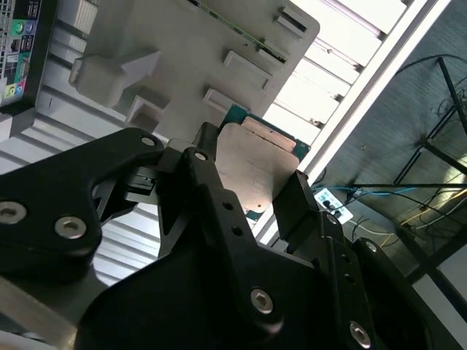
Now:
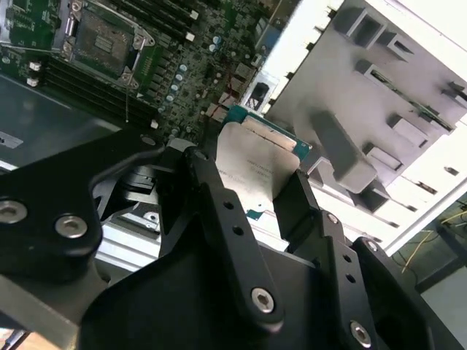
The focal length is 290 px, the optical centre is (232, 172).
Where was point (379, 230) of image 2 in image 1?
hidden
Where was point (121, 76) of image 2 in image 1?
out of view
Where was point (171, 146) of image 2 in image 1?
on the gripper
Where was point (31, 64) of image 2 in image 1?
out of view
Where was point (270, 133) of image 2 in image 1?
moved
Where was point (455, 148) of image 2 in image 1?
[312, 94]
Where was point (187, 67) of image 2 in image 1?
out of view
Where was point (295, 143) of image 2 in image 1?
moved
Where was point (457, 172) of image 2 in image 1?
[322, 125]
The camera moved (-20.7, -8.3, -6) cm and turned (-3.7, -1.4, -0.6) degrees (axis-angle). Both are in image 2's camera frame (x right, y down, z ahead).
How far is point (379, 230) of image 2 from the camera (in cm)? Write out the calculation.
Same point in image 1: hidden, so can't triangulate
Depth: about 48.7 cm
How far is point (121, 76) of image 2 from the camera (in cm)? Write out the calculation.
Same point in image 1: out of view, so can't triangulate
Depth: about 34.5 cm
